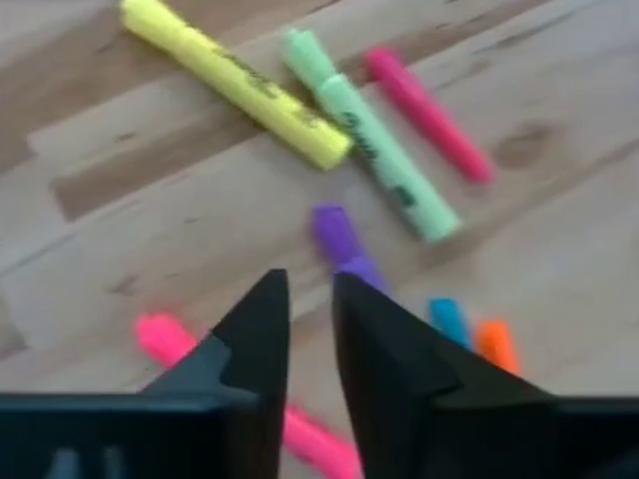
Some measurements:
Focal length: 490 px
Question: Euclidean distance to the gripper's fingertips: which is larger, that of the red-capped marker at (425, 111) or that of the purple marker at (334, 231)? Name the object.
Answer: red-capped marker

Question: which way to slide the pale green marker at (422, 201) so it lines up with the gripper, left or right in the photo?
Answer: left

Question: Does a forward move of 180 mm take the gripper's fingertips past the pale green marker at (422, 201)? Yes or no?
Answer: yes

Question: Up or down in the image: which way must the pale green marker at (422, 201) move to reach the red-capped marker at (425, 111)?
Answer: up

